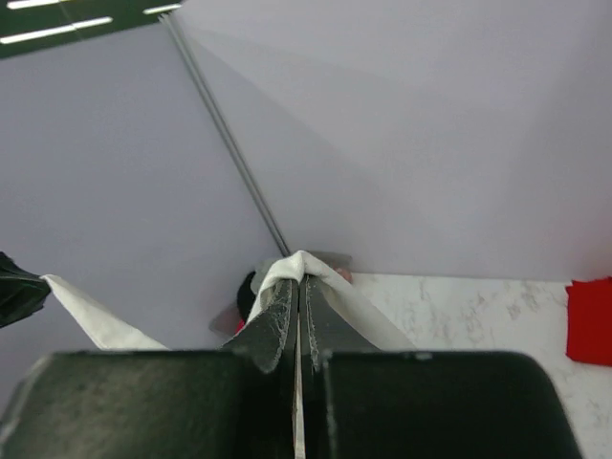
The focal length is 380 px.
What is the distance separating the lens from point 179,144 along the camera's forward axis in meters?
1.103

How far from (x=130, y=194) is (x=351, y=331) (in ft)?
3.392

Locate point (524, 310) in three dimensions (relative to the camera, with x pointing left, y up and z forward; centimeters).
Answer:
(-48.5, -17.6, 81.5)

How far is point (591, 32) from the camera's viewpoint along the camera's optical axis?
0.582 m

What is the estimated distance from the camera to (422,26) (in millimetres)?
712

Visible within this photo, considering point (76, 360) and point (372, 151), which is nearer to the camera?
point (76, 360)

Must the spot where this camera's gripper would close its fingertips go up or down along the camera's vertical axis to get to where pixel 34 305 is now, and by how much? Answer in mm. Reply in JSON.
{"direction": "down", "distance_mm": 82}

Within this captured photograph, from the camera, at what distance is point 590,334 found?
0.674 metres

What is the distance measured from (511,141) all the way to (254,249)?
847mm

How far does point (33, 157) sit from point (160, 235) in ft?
1.149

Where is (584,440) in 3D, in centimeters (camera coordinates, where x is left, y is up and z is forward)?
(-42.4, -31.7, 56.0)

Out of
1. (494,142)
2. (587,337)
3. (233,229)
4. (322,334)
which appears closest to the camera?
(322,334)

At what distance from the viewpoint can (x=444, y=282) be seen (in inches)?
39.62

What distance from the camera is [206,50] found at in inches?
41.77

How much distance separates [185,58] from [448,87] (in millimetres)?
781

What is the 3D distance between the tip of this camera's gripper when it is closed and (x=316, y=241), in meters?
1.124

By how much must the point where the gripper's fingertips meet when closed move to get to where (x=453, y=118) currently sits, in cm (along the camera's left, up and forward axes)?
(-31.5, 25.6, 63.0)

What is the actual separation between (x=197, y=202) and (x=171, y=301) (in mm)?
305

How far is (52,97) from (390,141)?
806mm

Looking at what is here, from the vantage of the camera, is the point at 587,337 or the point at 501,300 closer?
the point at 587,337

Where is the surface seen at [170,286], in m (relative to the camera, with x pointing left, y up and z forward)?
(0.386, -0.162, 1.078)

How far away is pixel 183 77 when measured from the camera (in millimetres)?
1111

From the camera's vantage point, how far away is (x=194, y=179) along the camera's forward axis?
113.9cm

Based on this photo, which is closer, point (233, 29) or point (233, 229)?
point (233, 29)

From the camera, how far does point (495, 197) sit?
82.3 cm

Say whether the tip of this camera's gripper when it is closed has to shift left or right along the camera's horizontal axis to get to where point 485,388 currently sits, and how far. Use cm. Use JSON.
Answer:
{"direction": "right", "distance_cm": 1.7}

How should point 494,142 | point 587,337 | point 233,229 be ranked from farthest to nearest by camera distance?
point 233,229 → point 494,142 → point 587,337
